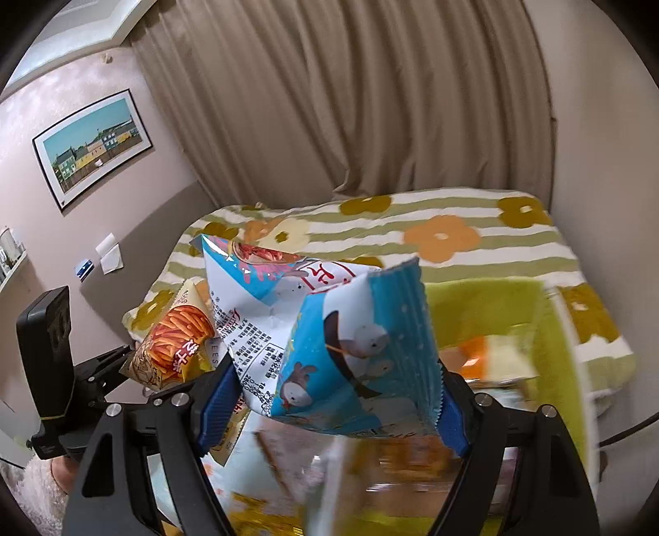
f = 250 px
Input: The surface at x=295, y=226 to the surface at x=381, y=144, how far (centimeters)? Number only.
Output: 60.4
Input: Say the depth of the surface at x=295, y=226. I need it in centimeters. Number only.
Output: 122.2
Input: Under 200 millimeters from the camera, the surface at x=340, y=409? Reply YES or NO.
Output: YES
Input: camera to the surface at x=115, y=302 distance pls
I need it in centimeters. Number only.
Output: 96.8
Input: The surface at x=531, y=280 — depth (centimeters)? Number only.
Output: 26.8
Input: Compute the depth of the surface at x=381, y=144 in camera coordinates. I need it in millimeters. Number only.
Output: 1116
